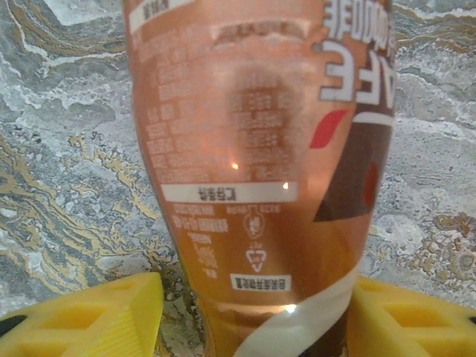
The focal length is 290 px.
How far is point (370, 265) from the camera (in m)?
0.099
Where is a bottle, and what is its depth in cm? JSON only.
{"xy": [263, 97], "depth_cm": 4.5}
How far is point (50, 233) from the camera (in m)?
0.093
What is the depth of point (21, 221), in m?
0.093
